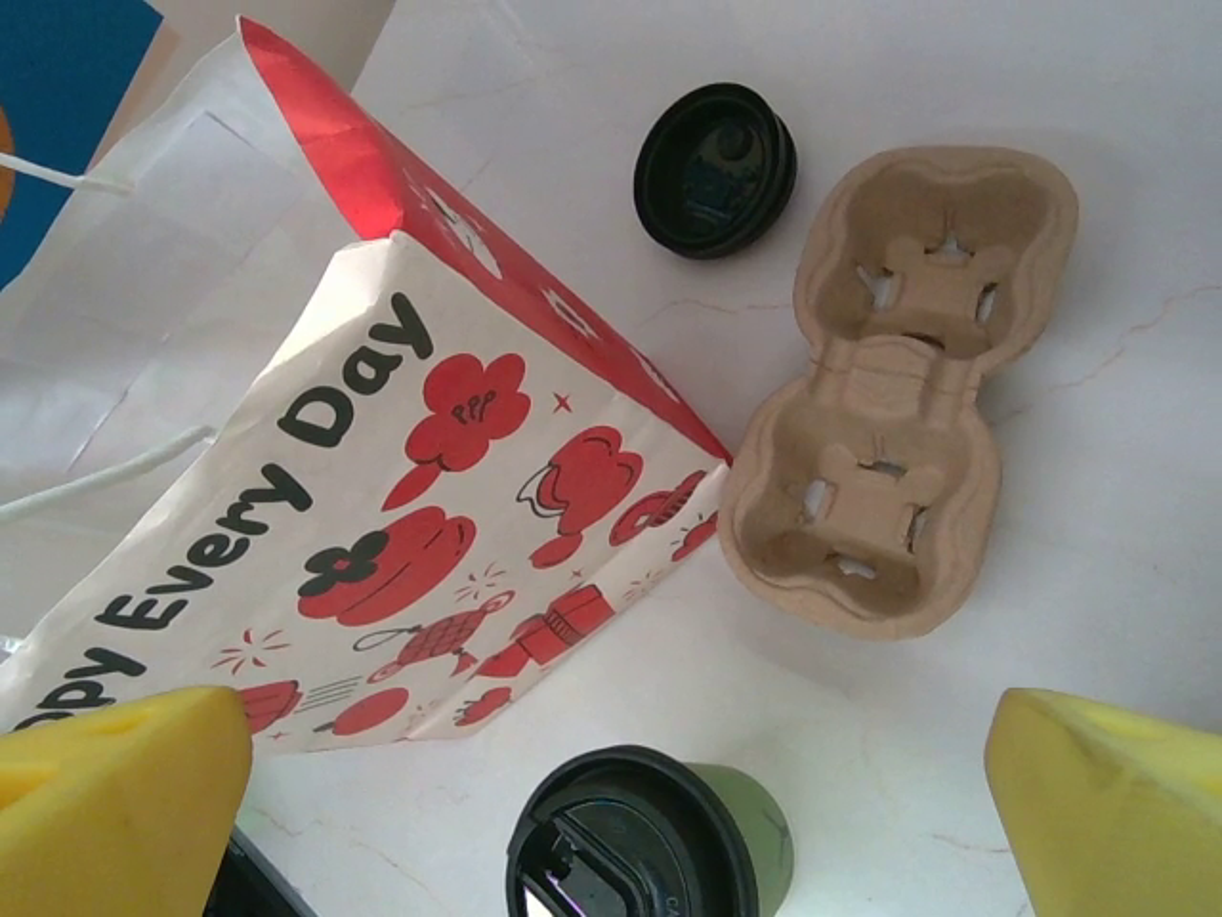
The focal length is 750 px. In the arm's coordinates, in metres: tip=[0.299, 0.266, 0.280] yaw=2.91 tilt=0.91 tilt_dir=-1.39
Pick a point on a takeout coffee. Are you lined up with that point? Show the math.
Takeout coffee: at (650, 847)
Where the gripper would land if it went straight down: (903, 725)
Error right in the picture ≈ -0.063 m
Error up in the picture ≈ -0.037 m
Picture right, in the arm's axes = (cos(yaw), sin(yaw)) = (cos(2.91), sin(2.91)) = (-0.973, 0.230)
Picture up, in the arm's axes = (-sin(yaw), cos(yaw)) = (-0.230, -0.973)
Move = error right * picture right + error up * picture up = -0.063 * (-0.973, 0.230) + (-0.037) * (-0.230, -0.973) = (0.070, 0.022) m
Target = tip + move = (0.299, 0.266) + (0.070, 0.022) = (0.369, 0.288) m
Distance to move = sqrt(0.070^2 + 0.022^2) = 0.073 m
Lined up (within 0.02 m)? 0.073 >= 0.02, so no
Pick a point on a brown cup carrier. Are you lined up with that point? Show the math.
Brown cup carrier: at (898, 392)
Where the gripper would land if it went straight down: (903, 725)
Error right in the picture ≈ 0.020 m
Error up in the picture ≈ 0.129 m
Picture right, in the arm's axes = (cos(yaw), sin(yaw)) = (cos(2.91), sin(2.91)) = (-0.973, 0.230)
Picture up, in the arm's axes = (-sin(yaw), cos(yaw)) = (-0.230, -0.973)
Move = error right * picture right + error up * picture up = 0.020 * (-0.973, 0.230) + 0.129 * (-0.230, -0.973) = (-0.049, -0.121) m
Target = tip + move = (0.299, 0.266) + (-0.049, -0.121) = (0.250, 0.145) m
Distance to move = sqrt((-0.049)^2 + (-0.121)^2) = 0.131 m
Lined up (within 0.02 m)? 0.131 >= 0.02, so no
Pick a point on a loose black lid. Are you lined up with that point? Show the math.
Loose black lid: at (713, 169)
Where the gripper would land if it went straight down: (903, 725)
Error right in the picture ≈ -0.062 m
Error up in the picture ≈ 0.294 m
Picture right, in the arm's axes = (cos(yaw), sin(yaw)) = (cos(2.91), sin(2.91)) = (-0.973, 0.230)
Picture up, in the arm's axes = (-sin(yaw), cos(yaw)) = (-0.230, -0.973)
Move = error right * picture right + error up * picture up = -0.062 * (-0.973, 0.230) + 0.294 * (-0.230, -0.973) = (-0.007, -0.300) m
Target = tip + move = (0.299, 0.266) + (-0.007, -0.300) = (0.292, -0.034) m
Distance to move = sqrt((-0.007)^2 + (-0.300)^2) = 0.300 m
Lined up (within 0.02 m)? 0.300 >= 0.02, so no
